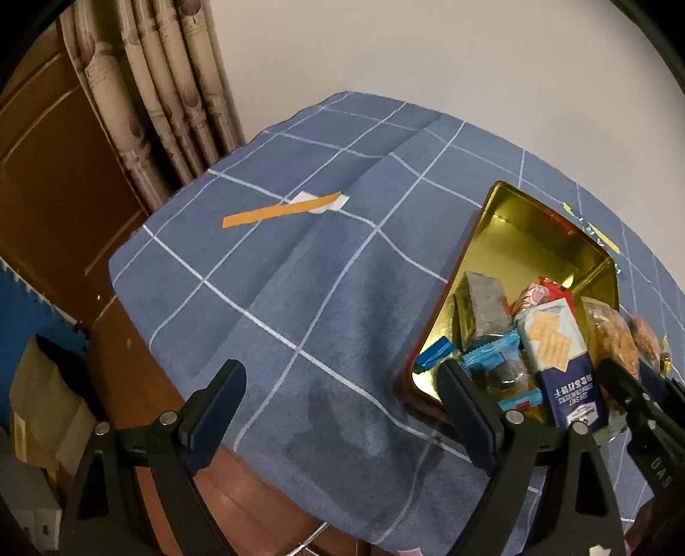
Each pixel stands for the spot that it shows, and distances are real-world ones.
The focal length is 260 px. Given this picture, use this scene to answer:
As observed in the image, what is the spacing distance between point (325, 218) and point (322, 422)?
175 mm

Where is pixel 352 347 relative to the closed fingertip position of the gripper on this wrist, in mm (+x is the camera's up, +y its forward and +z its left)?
(-5, 51, -8)

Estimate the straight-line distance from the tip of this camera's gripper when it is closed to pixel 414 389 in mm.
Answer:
46

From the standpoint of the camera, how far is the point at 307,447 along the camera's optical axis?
157 mm

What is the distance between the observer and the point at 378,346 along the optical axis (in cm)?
18.6

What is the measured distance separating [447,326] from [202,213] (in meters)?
0.292

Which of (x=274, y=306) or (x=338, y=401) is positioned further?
(x=274, y=306)

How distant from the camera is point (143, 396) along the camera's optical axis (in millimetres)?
683

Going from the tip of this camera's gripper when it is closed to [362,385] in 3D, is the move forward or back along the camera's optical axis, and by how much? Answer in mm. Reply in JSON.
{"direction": "forward", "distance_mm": 42}

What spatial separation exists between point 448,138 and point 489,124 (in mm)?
122

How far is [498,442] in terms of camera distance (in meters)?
0.059

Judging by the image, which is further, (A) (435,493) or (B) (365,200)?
(B) (365,200)

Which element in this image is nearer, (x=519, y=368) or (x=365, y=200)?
(x=519, y=368)

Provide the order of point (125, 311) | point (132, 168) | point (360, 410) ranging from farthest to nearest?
1. point (132, 168)
2. point (125, 311)
3. point (360, 410)

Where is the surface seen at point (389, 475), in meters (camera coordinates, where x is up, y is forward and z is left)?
(-0.124, 0.144, -0.033)

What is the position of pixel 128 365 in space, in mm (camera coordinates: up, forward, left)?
(-285, 736, 813)

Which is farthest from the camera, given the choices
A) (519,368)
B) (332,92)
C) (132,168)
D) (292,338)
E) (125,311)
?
(132,168)

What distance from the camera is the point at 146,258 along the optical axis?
25.0cm

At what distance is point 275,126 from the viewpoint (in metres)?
0.382

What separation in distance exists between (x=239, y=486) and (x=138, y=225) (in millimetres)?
924

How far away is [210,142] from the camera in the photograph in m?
0.731

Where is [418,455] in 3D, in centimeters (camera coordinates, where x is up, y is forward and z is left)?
(-11.4, 15.2, -5.3)

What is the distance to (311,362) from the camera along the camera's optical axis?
18.3 centimetres

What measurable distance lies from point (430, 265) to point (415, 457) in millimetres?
162

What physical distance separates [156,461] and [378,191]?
27.7cm

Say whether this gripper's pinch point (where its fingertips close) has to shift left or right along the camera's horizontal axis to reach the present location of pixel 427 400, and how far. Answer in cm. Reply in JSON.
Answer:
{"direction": "right", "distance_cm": 4.9}

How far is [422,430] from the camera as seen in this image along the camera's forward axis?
161 mm
